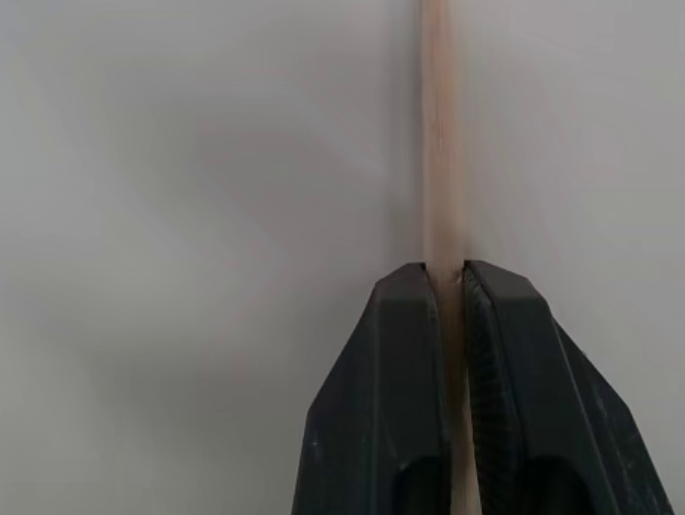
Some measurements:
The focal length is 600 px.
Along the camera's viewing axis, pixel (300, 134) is 4.4 inches out.
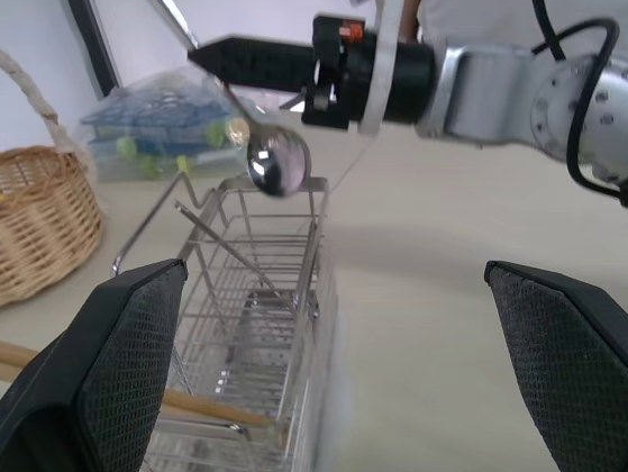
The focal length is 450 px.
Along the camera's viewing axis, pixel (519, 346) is 3.6 inches out.
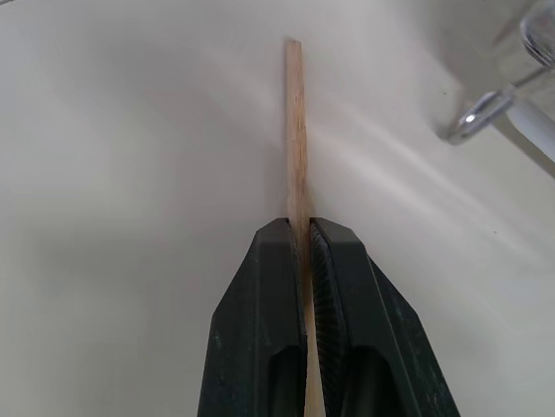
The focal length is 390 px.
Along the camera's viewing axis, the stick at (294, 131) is 4.1 inches out.
